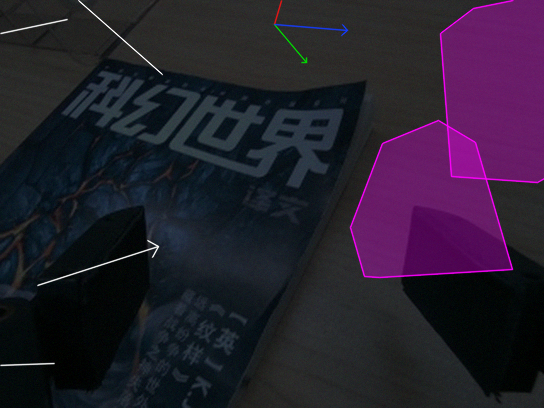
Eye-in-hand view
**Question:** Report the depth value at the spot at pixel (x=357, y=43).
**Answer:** Its depth is about 8.5 inches.

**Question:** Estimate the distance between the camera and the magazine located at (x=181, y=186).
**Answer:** Roughly 6.7 inches from the viewpoint.

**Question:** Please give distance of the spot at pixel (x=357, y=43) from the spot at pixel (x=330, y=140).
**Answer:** Approximately 3.5 inches.

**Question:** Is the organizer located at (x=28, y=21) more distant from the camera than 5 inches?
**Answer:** yes

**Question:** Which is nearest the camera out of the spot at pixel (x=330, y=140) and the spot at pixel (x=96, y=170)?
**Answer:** The spot at pixel (x=330, y=140) is nearer.

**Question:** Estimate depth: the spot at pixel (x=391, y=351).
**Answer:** Approximately 5.1 inches.

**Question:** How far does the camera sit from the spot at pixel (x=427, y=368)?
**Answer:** The camera is 5.0 inches from the spot at pixel (x=427, y=368).

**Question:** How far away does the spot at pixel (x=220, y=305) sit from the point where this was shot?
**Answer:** The camera is 5.4 inches from the spot at pixel (x=220, y=305).

